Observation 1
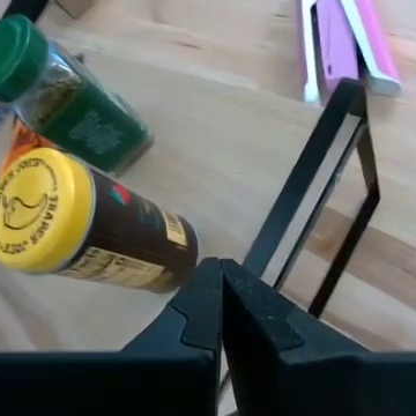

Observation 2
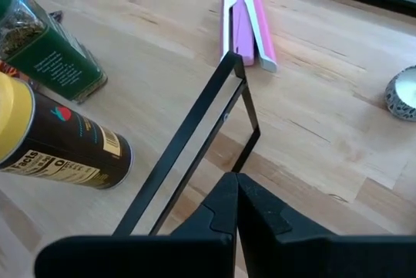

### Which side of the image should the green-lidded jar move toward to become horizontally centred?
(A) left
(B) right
(B)

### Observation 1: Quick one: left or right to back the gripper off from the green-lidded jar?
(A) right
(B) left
(A)

